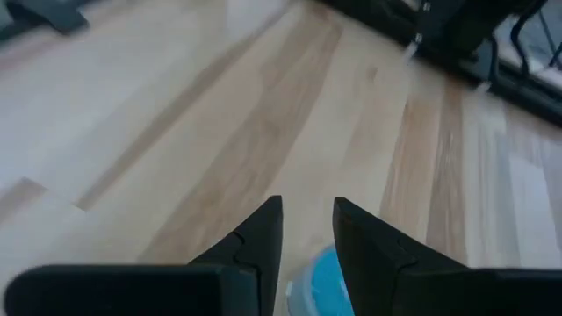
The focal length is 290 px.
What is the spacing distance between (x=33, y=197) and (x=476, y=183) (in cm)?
35.2

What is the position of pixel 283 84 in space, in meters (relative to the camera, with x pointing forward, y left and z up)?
(0.280, 0.000, 0.074)

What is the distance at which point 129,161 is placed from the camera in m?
0.195

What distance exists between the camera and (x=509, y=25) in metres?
0.375

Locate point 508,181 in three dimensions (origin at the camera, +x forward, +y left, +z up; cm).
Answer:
(29.1, -23.2, -2.2)

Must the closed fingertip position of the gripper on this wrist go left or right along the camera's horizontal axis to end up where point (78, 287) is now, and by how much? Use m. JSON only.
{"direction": "left", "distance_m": 0.036}

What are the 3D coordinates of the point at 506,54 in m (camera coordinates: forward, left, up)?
(0.402, -0.317, 0.150)

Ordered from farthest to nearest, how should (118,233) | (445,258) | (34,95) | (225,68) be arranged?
(225,68) → (34,95) → (118,233) → (445,258)

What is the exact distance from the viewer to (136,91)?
0.749 feet

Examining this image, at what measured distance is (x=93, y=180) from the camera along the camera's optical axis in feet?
0.597

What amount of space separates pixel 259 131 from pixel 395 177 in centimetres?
12.6

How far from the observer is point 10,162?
0.572 ft

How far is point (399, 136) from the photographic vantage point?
28.4 centimetres

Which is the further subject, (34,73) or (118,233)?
(34,73)

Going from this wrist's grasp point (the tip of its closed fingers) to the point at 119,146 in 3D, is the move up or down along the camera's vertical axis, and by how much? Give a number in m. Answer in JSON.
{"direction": "up", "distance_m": 0.028}

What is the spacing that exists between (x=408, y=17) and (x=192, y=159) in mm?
358

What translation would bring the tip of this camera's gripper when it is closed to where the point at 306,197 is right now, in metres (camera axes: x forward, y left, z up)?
(0.108, -0.007, -0.010)

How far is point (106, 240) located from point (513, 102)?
0.478 metres

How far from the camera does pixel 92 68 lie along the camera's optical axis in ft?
0.751

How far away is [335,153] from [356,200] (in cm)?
4.6

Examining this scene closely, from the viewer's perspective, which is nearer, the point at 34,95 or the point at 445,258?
the point at 445,258

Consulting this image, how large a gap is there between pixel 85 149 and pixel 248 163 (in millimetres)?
111

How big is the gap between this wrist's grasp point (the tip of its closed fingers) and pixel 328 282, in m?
0.062

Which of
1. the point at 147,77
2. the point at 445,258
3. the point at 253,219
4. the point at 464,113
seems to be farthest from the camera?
the point at 464,113

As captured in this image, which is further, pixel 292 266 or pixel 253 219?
pixel 292 266

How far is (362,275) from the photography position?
0.249 feet

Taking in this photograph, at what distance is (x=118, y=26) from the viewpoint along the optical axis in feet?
0.861
